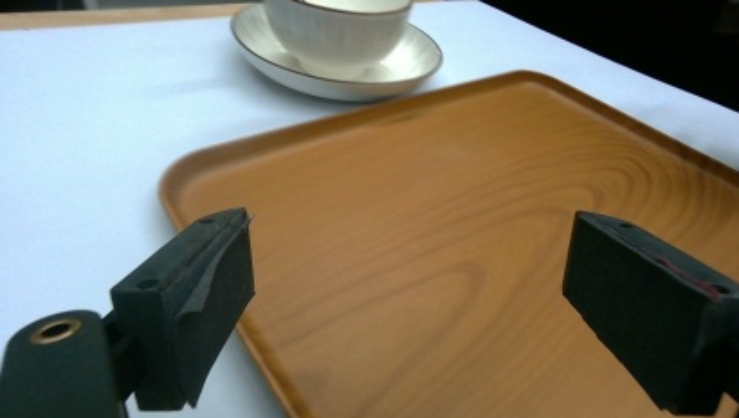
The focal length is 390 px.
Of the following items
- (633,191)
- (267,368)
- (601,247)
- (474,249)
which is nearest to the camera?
(601,247)

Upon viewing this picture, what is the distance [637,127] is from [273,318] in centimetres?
34.7

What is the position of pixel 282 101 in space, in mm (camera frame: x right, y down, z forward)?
(-66, -81, 296)

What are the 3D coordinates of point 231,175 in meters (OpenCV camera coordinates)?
(-0.079, -0.019, 0.224)

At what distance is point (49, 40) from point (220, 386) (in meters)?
0.326

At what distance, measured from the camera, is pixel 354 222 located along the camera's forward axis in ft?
0.692

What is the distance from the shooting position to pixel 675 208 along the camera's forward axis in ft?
0.883

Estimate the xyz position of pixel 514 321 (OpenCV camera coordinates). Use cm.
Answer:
(6.7, 5.2, 18.0)

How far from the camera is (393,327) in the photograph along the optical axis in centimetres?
16.9

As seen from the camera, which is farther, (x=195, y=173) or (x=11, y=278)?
(x=195, y=173)

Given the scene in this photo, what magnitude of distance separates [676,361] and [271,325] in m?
0.135

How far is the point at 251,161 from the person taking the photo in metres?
0.237

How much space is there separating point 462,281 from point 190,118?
0.674 feet

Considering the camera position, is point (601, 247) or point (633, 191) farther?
point (633, 191)

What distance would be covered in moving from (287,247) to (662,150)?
1.062ft

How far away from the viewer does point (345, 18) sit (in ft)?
0.909

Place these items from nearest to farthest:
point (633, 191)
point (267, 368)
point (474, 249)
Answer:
1. point (267, 368)
2. point (474, 249)
3. point (633, 191)

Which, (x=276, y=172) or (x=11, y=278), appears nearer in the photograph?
(x=11, y=278)

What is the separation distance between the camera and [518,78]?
382 millimetres

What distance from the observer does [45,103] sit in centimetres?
25.1

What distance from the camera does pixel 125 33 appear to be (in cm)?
33.5

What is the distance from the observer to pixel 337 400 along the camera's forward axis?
143mm

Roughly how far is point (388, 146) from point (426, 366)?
6.07 inches
